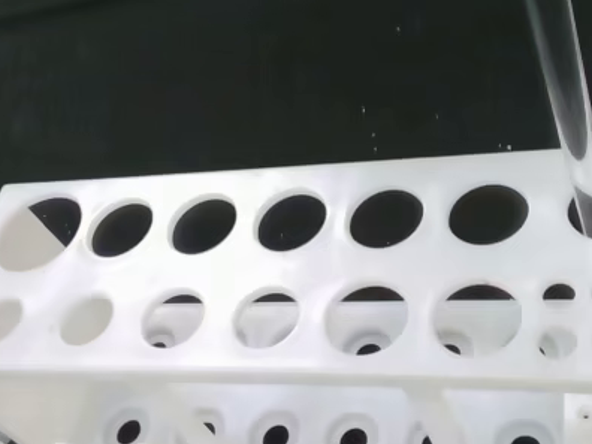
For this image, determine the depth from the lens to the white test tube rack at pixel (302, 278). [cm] 25.2
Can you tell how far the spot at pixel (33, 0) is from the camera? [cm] 55.6
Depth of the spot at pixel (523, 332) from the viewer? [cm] 22.1
